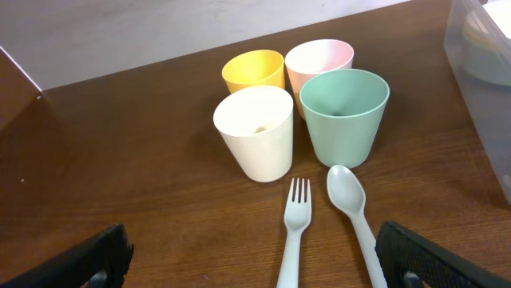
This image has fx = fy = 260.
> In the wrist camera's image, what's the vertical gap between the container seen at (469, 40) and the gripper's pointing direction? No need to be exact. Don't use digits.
Up five centimetres
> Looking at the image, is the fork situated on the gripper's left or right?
Right
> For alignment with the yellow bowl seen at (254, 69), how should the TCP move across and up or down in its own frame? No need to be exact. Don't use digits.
Left zero centimetres, up one centimetre
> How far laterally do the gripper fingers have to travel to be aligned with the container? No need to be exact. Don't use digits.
Right twenty-four centimetres
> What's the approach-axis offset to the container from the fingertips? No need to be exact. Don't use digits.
Twenty-four centimetres
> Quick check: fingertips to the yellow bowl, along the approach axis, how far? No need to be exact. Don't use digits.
Twenty-eight centimetres
